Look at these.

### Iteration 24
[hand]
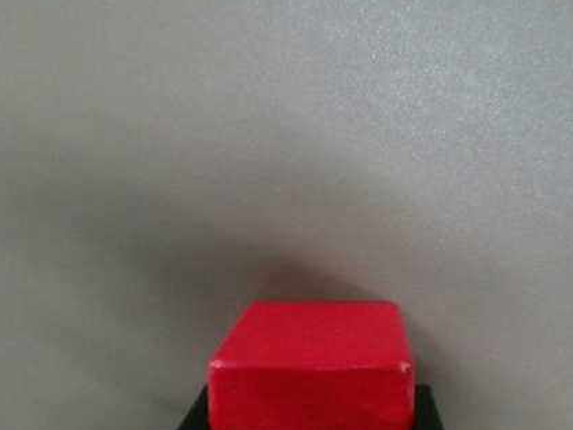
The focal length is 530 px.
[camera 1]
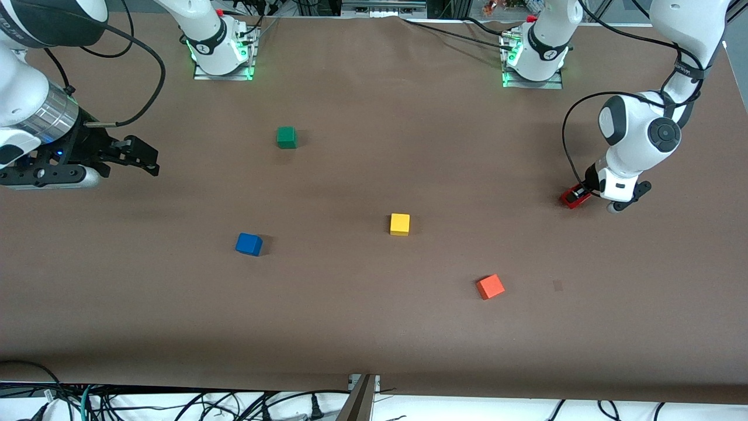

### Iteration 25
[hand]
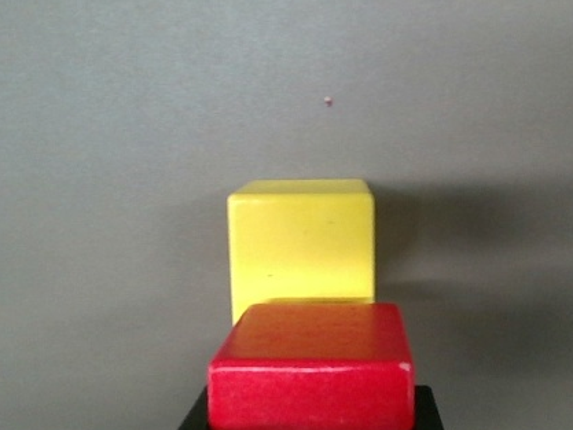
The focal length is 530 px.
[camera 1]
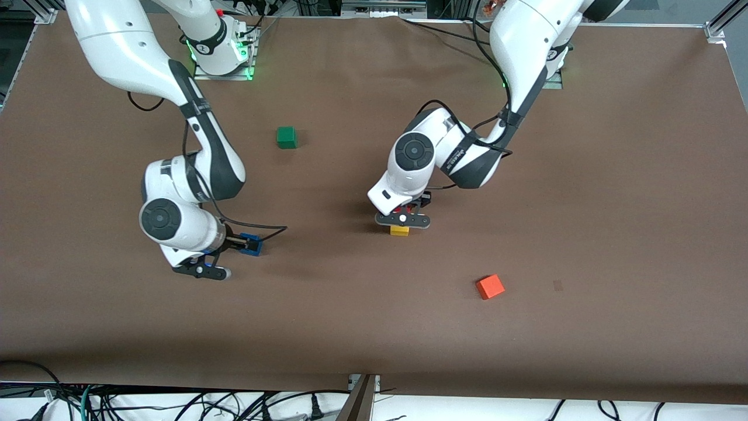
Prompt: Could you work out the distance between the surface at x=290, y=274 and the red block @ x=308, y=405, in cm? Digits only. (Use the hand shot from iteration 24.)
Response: 4.3

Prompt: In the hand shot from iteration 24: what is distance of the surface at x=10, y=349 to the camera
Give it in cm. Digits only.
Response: 17.0

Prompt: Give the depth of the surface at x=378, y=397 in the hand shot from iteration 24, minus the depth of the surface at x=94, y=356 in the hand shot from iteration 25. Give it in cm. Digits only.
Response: -11.8

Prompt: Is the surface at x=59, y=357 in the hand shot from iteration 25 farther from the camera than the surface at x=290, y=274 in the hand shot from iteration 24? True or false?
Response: true

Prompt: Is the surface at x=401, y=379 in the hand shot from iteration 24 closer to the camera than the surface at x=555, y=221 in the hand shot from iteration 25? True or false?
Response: true

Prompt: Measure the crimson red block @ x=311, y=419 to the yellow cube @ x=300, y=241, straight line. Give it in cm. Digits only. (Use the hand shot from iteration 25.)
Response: 6.2

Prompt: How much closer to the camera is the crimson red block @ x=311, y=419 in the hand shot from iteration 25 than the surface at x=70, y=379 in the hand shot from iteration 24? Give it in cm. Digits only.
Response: 4.2

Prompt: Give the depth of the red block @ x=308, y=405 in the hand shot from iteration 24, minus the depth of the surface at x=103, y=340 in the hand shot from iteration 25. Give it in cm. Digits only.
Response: -11.4

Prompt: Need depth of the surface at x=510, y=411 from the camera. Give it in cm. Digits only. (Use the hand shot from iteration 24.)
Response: 15.5

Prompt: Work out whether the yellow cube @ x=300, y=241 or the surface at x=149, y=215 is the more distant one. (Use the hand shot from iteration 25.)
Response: surface at x=149, y=215

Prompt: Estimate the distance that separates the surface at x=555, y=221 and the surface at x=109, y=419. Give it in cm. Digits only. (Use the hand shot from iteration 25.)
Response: 21.3

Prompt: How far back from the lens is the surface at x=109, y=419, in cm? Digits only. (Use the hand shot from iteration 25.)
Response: 24.6

